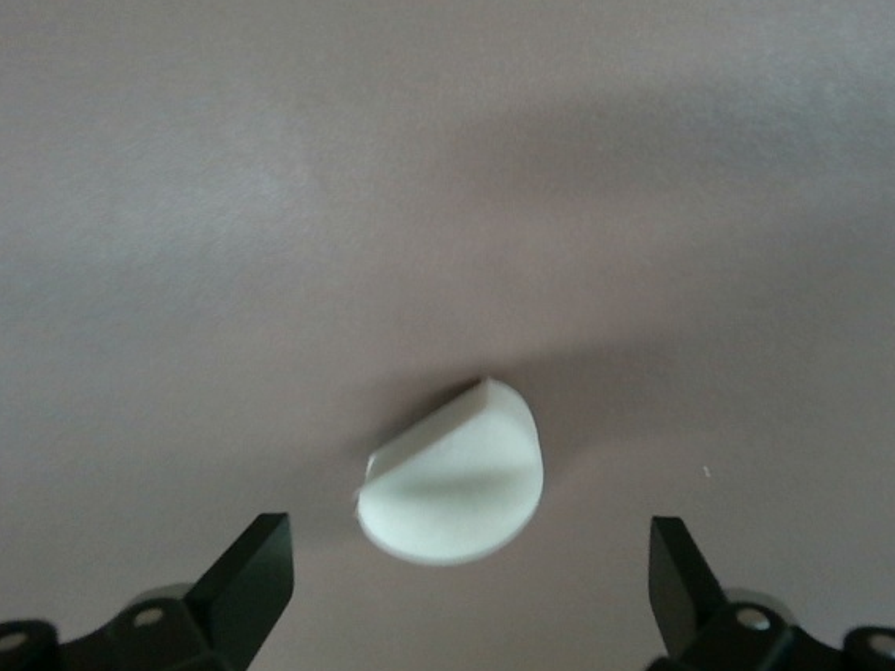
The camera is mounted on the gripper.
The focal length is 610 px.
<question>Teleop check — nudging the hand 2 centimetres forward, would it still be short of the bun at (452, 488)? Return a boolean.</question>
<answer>true</answer>
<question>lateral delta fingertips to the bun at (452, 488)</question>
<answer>0.8 centimetres to the left</answer>
